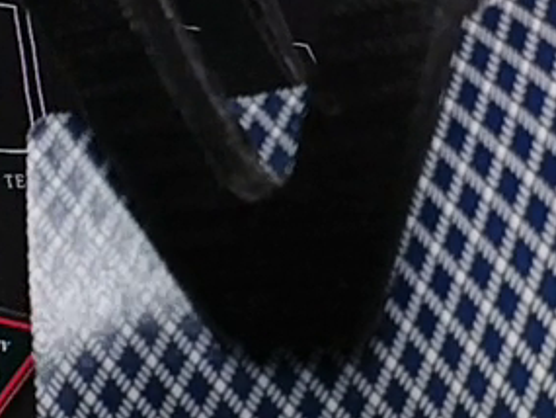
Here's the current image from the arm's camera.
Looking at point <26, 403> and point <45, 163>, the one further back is point <26, 403>.
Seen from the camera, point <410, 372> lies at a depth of 5 centimeters.
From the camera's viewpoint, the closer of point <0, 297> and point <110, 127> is point <110, 127>.
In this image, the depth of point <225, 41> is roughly 10 centimeters.
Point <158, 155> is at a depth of 5 centimeters.
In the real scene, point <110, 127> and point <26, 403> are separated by 25 centimeters, point to point.
